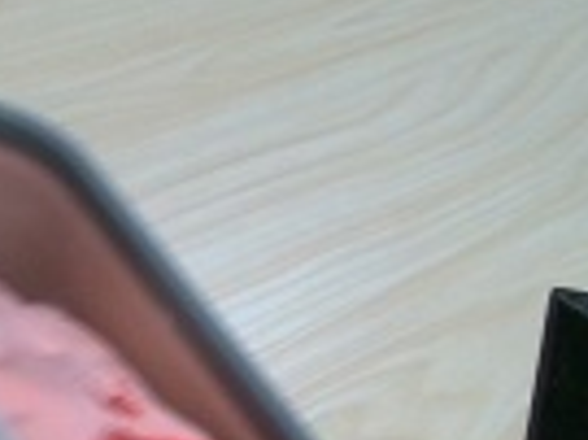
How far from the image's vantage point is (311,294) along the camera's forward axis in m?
0.368

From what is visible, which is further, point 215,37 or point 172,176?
point 215,37

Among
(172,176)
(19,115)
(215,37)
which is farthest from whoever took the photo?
(215,37)

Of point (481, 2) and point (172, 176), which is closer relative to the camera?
point (172, 176)

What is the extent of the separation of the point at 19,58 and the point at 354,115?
0.156 metres

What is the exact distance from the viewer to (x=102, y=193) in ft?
0.772

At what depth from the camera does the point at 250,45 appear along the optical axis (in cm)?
45.7

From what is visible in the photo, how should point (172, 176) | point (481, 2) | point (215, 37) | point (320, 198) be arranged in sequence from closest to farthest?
point (172, 176) → point (320, 198) → point (215, 37) → point (481, 2)

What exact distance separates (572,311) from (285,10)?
0.403 m

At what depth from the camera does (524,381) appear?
0.382m

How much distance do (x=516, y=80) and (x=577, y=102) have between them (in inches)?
1.42

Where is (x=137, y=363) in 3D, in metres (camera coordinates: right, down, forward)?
(-0.041, 0.037, 0.239)

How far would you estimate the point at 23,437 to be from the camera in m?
0.154

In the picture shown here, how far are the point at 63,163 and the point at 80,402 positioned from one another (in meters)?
0.091

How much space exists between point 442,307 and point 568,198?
11.7cm

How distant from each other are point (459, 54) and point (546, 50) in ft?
0.211

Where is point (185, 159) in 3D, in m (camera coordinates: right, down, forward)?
(-0.046, -0.025, 0.388)

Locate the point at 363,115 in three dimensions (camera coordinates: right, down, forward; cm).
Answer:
(3.0, -4.8, 45.5)

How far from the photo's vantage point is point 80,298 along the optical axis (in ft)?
0.831

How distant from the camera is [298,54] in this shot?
1.529 feet

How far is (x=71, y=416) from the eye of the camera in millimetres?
162

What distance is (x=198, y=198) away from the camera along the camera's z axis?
14.87 inches

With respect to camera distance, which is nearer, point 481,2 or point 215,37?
point 215,37
